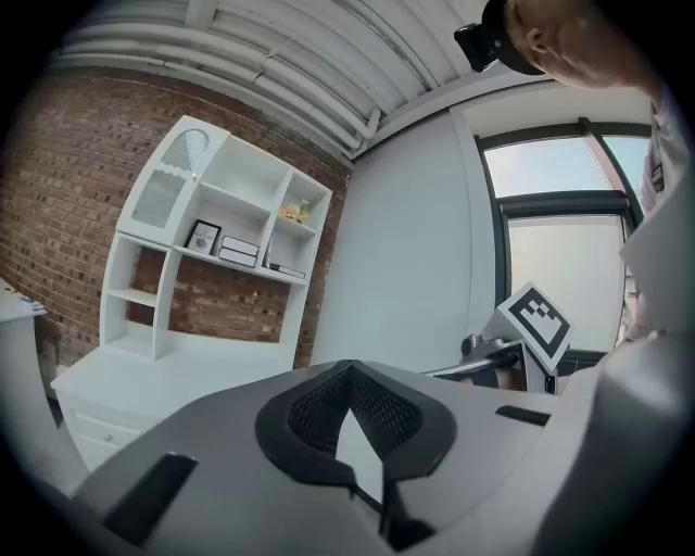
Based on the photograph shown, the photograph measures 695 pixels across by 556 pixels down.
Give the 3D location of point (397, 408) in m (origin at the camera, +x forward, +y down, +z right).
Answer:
(0.062, 0.060, 0.023)

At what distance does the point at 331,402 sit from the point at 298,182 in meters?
1.141

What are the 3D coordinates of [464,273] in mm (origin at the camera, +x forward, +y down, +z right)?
(639, -25, 510)

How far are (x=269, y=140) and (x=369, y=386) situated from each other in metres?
1.622

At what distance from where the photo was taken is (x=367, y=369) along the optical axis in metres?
0.093

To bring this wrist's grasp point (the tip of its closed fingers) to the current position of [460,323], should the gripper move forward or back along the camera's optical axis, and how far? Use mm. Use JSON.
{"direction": "forward", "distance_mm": 491}

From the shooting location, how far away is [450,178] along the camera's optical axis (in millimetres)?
771

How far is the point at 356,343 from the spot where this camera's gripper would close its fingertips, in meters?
0.938

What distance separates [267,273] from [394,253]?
0.709 m

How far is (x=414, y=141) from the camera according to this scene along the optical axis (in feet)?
3.405

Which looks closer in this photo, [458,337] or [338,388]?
[338,388]

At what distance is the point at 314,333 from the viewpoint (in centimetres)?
129.5

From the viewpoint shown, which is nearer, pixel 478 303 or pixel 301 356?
pixel 478 303

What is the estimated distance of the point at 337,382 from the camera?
8.9 cm

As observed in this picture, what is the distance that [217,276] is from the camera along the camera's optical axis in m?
0.846

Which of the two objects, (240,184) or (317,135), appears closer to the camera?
(240,184)

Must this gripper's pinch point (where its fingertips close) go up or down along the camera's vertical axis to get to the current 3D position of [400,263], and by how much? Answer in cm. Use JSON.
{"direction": "up", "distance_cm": 14.0}

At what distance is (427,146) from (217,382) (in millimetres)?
1856

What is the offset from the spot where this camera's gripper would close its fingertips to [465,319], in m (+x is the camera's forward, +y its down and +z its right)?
(0.480, 0.118, 0.477)

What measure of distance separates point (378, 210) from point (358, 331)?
857 mm

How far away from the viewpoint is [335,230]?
1.432m

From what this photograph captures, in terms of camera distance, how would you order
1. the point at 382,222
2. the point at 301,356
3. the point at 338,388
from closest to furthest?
the point at 338,388, the point at 382,222, the point at 301,356

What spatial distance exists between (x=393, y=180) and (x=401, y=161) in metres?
0.199

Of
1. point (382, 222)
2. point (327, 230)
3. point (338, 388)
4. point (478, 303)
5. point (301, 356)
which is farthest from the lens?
point (327, 230)

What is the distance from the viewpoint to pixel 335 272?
131.6 centimetres

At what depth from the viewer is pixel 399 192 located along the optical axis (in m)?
1.029

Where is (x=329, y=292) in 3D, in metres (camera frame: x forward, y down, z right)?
(1.300, 0.112, -0.153)
